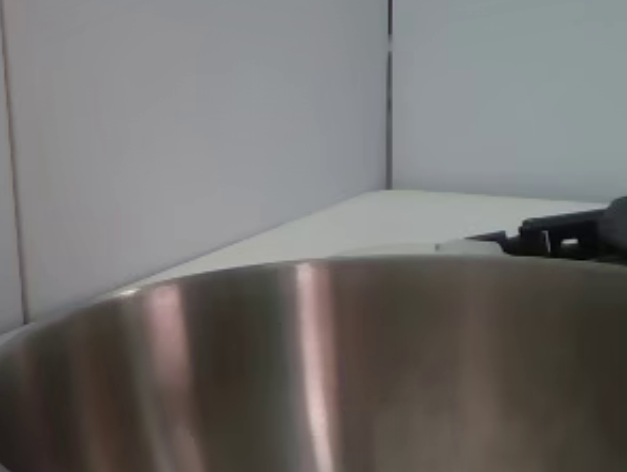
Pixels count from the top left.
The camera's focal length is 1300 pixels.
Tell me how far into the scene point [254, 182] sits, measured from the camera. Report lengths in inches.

Point [254, 182] has a depth from the camera of 33.3 inches.

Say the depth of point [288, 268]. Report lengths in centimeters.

From where the picture was taken, point [288, 268] is about 42.2 centimeters away.

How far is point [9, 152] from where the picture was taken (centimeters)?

From the viewpoint of this photo, point [9, 152] is 64.8 centimeters away.

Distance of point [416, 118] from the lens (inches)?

The z-distance from the camera to point [416, 118] is 38.9 inches.

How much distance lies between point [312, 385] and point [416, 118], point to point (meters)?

Point [312, 385] and point [416, 118] sit about 0.593 meters from each other.

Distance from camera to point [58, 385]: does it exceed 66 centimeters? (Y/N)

N

